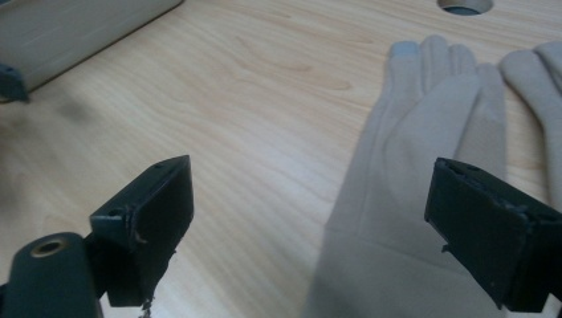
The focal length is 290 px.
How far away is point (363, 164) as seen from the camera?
19.0 cm

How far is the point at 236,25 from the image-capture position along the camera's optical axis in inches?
12.40

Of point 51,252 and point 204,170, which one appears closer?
point 51,252

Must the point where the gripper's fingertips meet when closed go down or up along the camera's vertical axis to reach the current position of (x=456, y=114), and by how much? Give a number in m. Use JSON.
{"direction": "up", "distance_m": 0.035}

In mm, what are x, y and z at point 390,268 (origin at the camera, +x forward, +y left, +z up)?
(151, -58, -58)

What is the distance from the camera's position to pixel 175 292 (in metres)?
0.159

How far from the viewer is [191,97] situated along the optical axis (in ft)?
0.832

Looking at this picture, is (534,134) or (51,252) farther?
(534,134)

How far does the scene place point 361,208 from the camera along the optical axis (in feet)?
0.567

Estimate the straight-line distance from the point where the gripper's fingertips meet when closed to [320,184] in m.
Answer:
0.076

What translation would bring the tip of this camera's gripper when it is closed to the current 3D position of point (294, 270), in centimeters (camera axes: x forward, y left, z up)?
(4.5, 0.1, -5.5)

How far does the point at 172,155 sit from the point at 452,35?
263 millimetres

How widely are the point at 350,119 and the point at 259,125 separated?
6.9 cm

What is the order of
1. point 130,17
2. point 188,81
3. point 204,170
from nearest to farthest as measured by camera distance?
point 204,170, point 188,81, point 130,17

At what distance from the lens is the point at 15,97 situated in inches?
8.26

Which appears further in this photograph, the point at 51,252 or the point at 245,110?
the point at 245,110

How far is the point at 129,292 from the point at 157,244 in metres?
0.012

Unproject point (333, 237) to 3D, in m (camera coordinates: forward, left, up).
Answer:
(0.165, -0.030, -0.045)

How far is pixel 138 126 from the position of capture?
241 millimetres

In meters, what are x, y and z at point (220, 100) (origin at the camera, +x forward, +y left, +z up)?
(0.247, 0.051, 0.050)

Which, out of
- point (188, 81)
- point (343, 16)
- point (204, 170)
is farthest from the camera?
point (343, 16)

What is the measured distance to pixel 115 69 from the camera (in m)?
0.296

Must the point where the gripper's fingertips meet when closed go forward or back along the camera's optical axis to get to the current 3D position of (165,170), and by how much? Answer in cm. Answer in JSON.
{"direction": "back", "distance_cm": 3.1}

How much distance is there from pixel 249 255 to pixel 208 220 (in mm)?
36

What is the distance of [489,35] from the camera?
251 millimetres

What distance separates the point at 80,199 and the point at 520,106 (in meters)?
0.319

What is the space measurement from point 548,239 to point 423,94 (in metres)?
0.172
